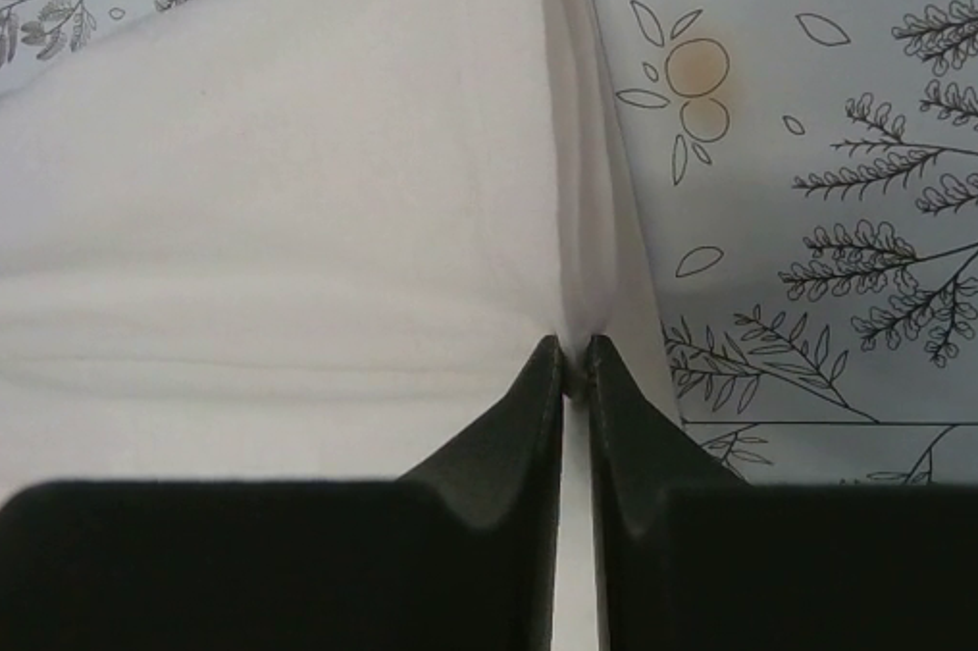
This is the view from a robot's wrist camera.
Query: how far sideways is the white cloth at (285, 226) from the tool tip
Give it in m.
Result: left 0.075 m
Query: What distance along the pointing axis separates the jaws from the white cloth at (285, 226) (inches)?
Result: around 1.9 in
